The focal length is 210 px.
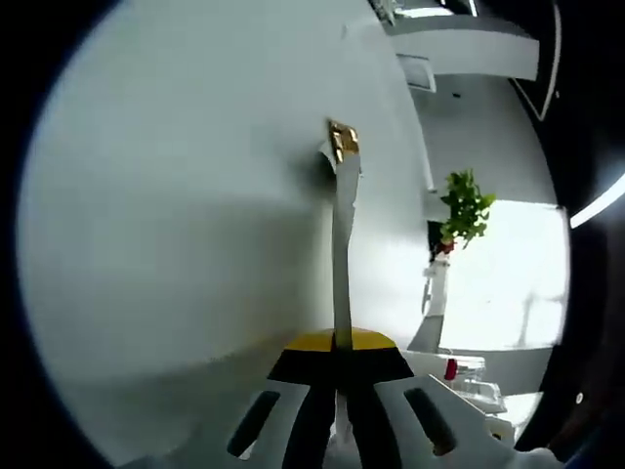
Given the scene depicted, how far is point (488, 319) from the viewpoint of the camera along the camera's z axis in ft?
5.648

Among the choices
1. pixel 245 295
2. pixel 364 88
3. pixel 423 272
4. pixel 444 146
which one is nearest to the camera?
pixel 245 295

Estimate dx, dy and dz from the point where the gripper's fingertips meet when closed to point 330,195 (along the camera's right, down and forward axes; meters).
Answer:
(0.001, -0.090, 0.061)

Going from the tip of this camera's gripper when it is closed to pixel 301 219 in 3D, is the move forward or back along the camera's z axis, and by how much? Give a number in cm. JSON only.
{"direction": "forward", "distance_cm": 2.7}

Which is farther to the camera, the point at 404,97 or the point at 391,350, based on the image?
the point at 404,97

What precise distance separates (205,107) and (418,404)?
0.513ft

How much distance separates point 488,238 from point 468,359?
2.286m

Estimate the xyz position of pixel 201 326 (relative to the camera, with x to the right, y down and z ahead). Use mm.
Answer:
(-66, 44, 82)

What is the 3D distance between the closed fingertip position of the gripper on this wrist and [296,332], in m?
0.038

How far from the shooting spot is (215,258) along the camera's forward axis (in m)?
0.092

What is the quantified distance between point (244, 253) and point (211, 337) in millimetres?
51

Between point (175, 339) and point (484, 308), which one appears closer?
point (175, 339)

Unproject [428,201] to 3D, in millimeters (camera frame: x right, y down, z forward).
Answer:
(450, -178, 886)

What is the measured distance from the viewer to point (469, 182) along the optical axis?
80.0 cm

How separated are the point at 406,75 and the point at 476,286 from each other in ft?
6.948

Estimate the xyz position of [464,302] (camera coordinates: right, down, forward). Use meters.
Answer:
(1.477, 0.699, 1.896)

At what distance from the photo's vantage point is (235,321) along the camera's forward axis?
10.1 centimetres

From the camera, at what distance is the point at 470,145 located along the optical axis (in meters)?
1.890

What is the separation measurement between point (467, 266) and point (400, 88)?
200.7 centimetres

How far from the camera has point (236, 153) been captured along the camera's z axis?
0.099 meters

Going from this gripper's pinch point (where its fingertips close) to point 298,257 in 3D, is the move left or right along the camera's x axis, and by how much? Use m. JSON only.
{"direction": "left", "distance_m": 0.022}

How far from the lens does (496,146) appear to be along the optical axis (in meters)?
1.715

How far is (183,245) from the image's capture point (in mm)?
77

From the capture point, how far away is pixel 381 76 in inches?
14.00

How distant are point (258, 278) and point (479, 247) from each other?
2.415 meters

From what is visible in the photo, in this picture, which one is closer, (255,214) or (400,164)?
(255,214)

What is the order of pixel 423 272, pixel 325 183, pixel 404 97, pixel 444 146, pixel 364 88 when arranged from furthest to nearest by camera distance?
pixel 444 146
pixel 423 272
pixel 404 97
pixel 364 88
pixel 325 183
